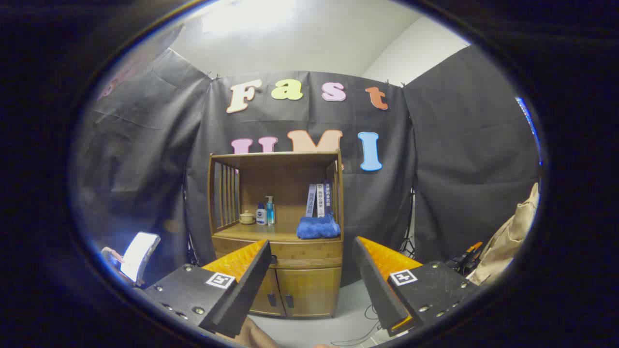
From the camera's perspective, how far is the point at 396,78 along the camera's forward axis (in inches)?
47.59

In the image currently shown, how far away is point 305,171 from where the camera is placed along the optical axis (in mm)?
966

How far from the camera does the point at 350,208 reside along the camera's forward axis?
0.985 meters

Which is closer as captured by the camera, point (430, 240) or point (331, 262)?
point (331, 262)

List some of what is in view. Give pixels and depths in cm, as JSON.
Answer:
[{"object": "countertop", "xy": [256, 235], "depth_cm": 63.4}]

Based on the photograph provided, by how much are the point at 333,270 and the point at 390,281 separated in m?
0.615

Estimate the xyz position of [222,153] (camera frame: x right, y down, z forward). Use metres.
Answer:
(-0.600, -0.204, 0.907)

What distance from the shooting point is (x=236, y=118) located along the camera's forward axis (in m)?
0.932

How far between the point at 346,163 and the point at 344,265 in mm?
816

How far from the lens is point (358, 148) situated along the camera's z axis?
3.367 ft

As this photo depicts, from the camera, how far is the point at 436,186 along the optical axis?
2.911ft

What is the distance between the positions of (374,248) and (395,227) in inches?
44.55

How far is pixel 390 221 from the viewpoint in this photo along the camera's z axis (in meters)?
1.016

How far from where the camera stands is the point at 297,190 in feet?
3.127

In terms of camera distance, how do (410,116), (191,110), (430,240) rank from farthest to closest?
(410,116)
(430,240)
(191,110)

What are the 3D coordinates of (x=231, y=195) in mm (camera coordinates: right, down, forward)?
(-453, 92, 785)

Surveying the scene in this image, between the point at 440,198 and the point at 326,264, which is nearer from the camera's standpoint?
the point at 326,264

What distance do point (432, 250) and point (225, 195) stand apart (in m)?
1.481
